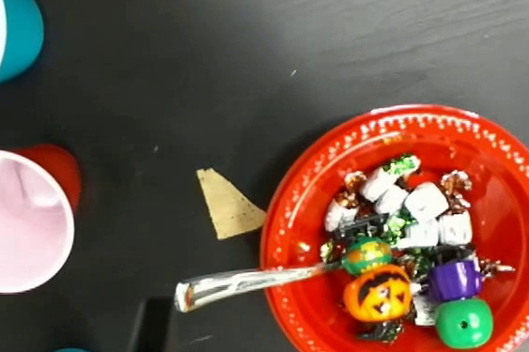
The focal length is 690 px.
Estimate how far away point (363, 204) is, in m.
0.439
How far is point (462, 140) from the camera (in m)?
0.390
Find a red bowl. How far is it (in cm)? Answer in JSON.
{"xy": [456, 141], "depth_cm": 39.3}
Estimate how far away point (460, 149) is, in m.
0.401
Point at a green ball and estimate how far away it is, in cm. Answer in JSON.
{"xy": [464, 314], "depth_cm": 40.9}
